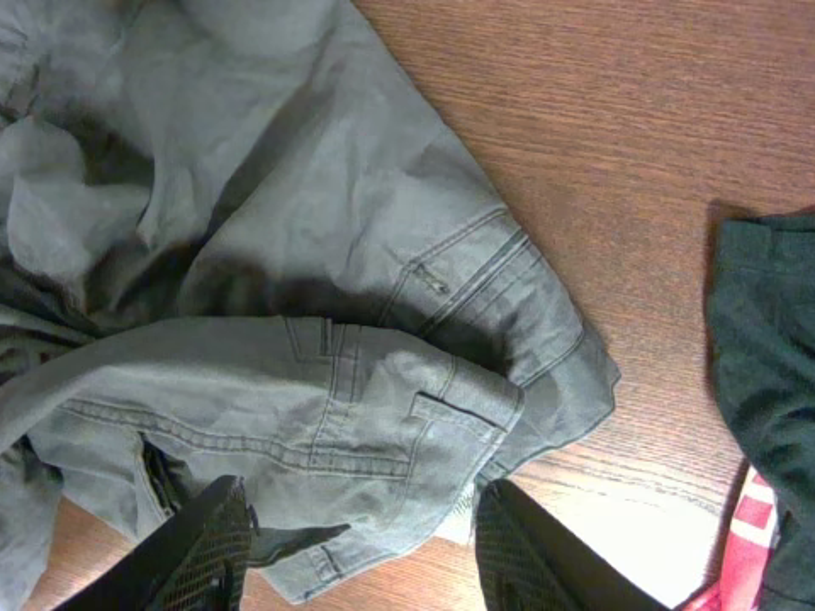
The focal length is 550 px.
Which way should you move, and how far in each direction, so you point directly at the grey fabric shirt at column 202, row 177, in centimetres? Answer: 9.3cm to the left; 0.6cm up
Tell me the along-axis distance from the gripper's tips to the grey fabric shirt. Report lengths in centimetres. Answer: 24.5cm
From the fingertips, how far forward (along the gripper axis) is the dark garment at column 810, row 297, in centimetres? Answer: 18.0cm
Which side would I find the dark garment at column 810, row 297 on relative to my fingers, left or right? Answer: right
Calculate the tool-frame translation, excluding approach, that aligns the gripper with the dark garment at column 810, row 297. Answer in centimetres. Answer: 22.4cm to the right; 3.9cm down
